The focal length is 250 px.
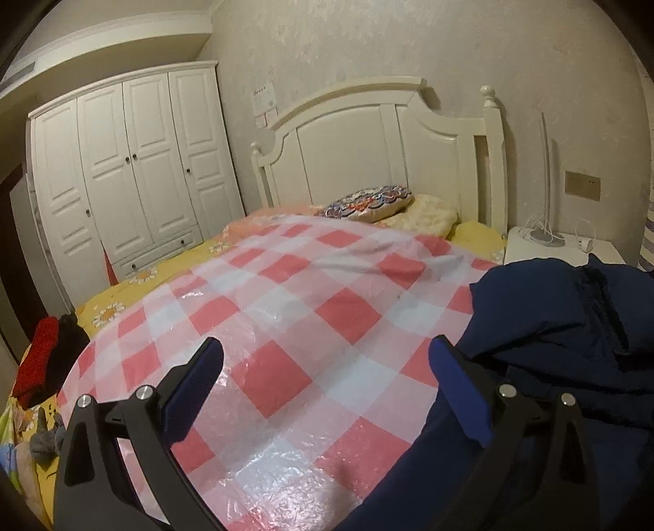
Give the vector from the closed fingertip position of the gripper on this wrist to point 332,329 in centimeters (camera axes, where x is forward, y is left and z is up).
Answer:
(11.8, -0.7, -2.5)

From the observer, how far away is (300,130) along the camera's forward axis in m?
1.23

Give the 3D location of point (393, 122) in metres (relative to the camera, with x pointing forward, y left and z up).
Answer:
(0.905, -0.288, 0.618)

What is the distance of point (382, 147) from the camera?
1001 millimetres

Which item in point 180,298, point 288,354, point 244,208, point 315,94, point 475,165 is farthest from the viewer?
point 244,208

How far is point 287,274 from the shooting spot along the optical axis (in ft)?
1.02

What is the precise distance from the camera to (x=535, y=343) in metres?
0.13

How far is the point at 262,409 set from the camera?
0.18 m

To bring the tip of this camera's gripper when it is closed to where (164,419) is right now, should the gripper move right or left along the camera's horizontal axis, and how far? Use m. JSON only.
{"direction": "left", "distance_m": 0.050}

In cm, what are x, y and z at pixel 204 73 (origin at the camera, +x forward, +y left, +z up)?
(143.9, 100.7, 163.2)

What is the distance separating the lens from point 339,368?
0.714ft

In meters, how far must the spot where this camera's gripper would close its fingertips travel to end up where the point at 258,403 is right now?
0.11

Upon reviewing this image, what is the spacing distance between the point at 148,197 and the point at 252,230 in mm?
987

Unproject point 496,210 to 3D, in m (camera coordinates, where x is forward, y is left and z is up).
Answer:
(0.781, -0.650, 0.223)

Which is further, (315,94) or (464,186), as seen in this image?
(315,94)

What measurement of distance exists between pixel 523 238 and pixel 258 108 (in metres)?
1.69

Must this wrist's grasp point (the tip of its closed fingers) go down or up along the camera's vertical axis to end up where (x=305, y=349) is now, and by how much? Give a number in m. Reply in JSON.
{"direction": "down", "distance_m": 0.039}

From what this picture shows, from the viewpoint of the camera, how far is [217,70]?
1499mm

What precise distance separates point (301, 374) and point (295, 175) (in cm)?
138.9

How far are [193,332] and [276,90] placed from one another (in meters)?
1.57

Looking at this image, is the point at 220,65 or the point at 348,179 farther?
the point at 220,65

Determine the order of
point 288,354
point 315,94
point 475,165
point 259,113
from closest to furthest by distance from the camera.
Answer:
point 288,354 < point 475,165 < point 315,94 < point 259,113

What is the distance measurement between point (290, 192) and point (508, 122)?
125.8cm

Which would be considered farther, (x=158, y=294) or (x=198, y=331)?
(x=158, y=294)

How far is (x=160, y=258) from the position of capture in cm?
156.8

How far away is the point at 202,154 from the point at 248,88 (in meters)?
0.62

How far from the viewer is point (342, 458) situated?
5.62 inches
